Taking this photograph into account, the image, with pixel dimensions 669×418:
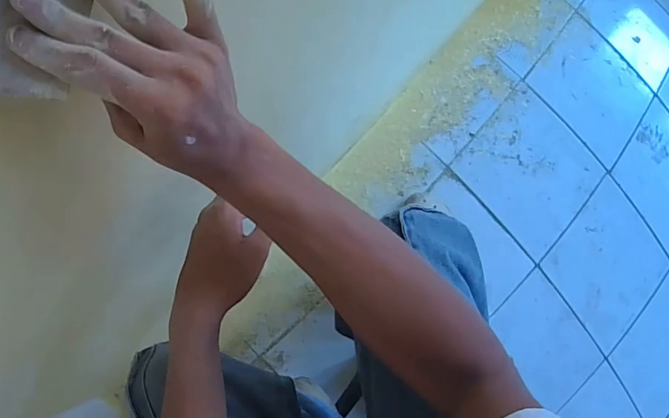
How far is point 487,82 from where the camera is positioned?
1.02 m

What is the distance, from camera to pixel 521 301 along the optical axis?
94.9 cm

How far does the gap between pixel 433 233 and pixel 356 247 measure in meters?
0.14

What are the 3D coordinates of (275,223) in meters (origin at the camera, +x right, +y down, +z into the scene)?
(-0.041, 0.010, 0.313)

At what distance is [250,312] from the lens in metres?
1.01

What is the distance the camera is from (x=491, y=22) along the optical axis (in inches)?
40.63

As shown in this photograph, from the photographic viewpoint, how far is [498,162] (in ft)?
3.29

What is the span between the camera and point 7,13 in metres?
0.18

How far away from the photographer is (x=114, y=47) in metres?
0.21

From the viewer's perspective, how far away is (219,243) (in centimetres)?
38.5

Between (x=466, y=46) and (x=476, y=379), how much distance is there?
3.039 ft

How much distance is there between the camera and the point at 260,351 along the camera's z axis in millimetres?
997

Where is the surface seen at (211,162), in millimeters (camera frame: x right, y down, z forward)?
(-78, -30, 283)

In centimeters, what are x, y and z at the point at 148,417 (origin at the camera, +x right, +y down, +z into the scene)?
(-17.6, 20.9, 39.0)

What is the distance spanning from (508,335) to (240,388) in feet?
2.32
